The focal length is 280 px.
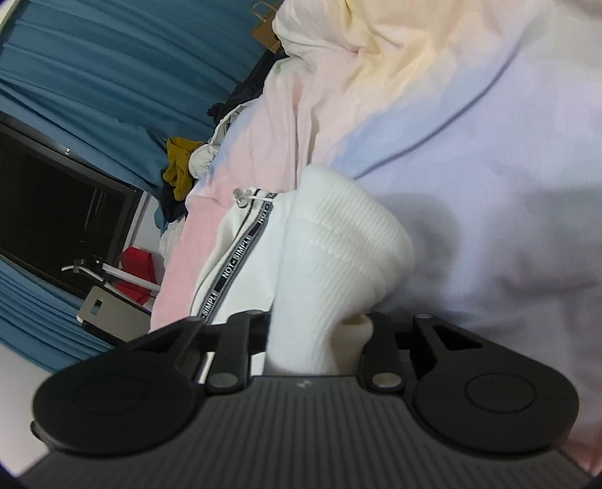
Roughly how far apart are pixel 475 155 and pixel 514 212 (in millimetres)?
44

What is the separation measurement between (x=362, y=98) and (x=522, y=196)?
7.54 inches

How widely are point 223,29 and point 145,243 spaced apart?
4.654 ft

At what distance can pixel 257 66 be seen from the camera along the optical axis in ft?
4.75

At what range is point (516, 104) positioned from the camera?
0.363 feet

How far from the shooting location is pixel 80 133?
112.1cm

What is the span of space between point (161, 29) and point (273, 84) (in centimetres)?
145.5

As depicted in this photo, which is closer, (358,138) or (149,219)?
(358,138)

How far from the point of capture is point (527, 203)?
9.6 cm

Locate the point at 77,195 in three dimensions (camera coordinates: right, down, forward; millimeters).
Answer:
(-1562, -279, 1441)

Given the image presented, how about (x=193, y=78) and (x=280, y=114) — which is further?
(x=193, y=78)

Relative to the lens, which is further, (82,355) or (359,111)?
(82,355)

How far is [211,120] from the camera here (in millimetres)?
1476

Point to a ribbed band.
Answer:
(350, 211)

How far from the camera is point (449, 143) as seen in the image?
0.15 meters

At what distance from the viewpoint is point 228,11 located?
1294 mm

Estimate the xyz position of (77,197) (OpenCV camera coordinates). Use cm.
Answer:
(-156.2, -26.4, 144.7)

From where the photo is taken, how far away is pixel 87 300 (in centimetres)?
95.4
